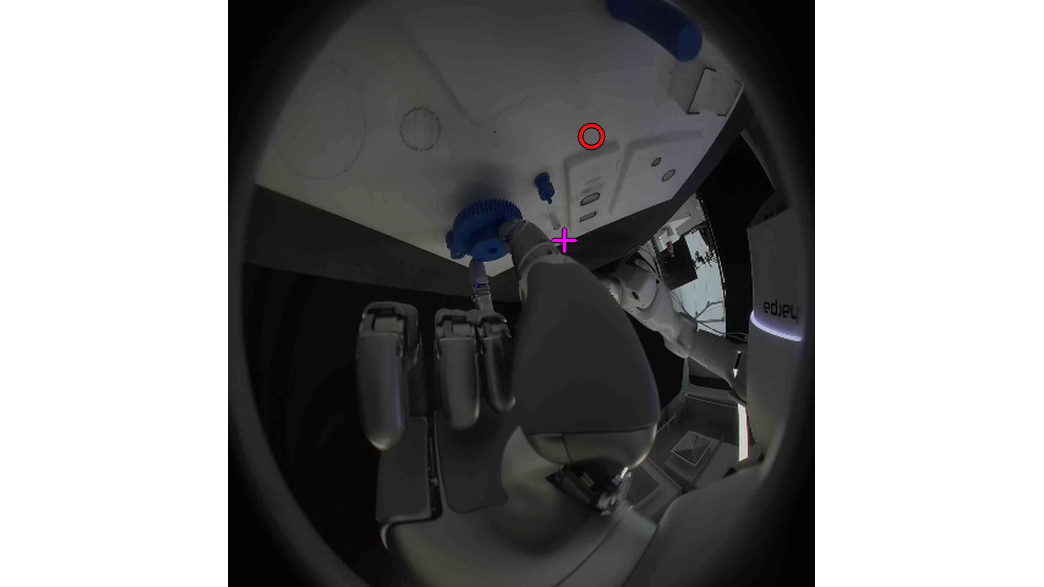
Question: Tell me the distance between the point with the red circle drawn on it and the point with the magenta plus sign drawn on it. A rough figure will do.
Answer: roughly 18 centimeters

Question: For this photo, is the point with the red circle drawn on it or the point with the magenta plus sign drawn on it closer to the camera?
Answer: Going with the point with the red circle drawn on it.

